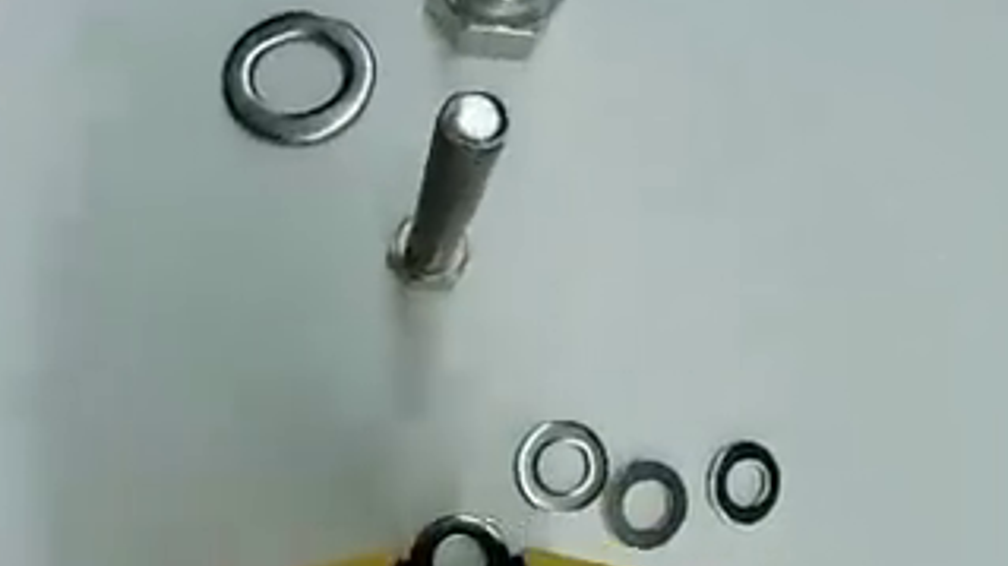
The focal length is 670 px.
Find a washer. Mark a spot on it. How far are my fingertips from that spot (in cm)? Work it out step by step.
Where the fingertips would meet: pixel (487, 535), depth ≈ 12.8 cm
Washer: pixel (298, 128), depth ≈ 14.5 cm
Forward = object depth − fingertip depth = 14.5 − 12.8 = 1.7 cm
Right of the fingertips ≈ -4.1 cm
Down from the fingertips ≈ -8.5 cm
Distance = √(forward² + right² + down²) = √(1.7² + (-4.1)² + (-8.5)²) = 9.6 cm
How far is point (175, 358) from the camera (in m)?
0.130
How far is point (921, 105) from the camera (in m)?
0.174
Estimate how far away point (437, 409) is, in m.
0.132
